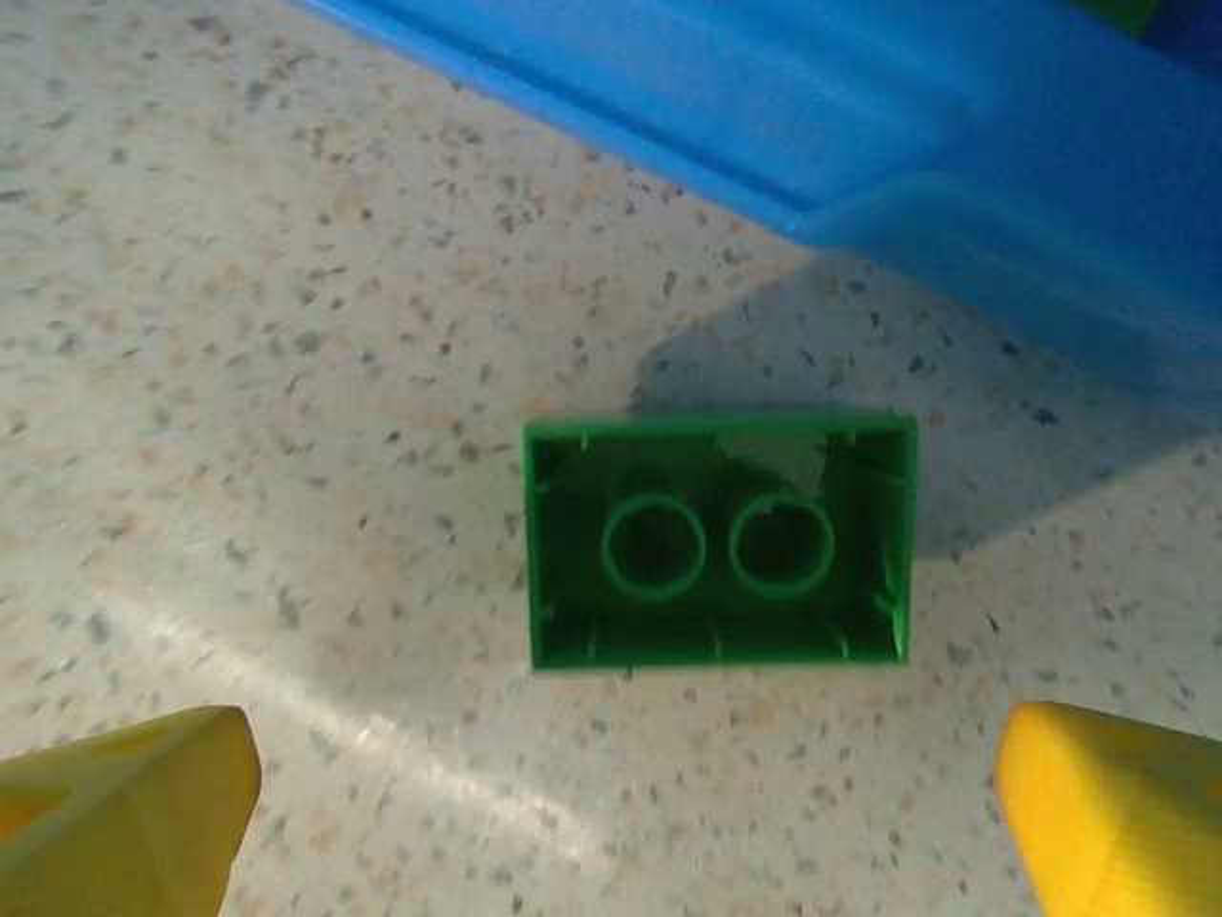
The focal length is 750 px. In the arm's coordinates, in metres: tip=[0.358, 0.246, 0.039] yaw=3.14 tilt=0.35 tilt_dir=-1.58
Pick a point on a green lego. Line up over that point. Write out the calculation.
Green lego: at (694, 539)
Going straight down, the gripper lands at: (623, 666)
Gap right in the image ≈ 0.009 m
Gap up in the image ≈ 0.025 m
Image right, in the arm's axes = (cos(yaw), sin(yaw)) = (cos(3.14), sin(3.14)) = (-1.000, 0.002)
Image up, in the arm's axes = (-sin(yaw), cos(yaw)) = (-0.002, -1.000)
Move = gap right × image right + gap up × image up = 0.009 × (-1.000, 0.002) + 0.025 × (-0.002, -1.000) = (-0.009, -0.025) m
New position = tip + move = (0.358, 0.246) + (-0.009, -0.025) = (0.349, 0.221) m
Length of the move = √((-0.009)² + (-0.025)²) = 0.027 m
Already lined up (within 0.02 m)? 0.027 ≥ 0.02, so no
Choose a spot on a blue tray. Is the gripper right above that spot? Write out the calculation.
Blue tray: at (1007, 151)
Going straight down, the gripper lands at: (623, 666)
Gap right in the image ≈ 0.028 m
Gap up in the image ≈ 0.061 m
Image right, in the arm's axes = (cos(yaw), sin(yaw)) = (cos(3.14), sin(3.14)) = (-1.000, 0.002)
Image up, in the arm's axes = (-sin(yaw), cos(yaw)) = (-0.002, -1.000)
Move = gap right × image right + gap up × image up = 0.028 × (-1.000, 0.002) + 0.061 × (-0.002, -1.000) = (-0.028, -0.061) m
New position = tip + move = (0.358, 0.246) + (-0.028, -0.061) = (0.330, 0.185) m
Length of the move = √((-0.028)² + (-0.061)²) = 0.067 m
Lined up (within 0.02 m)? 0.067 ≥ 0.02, so no
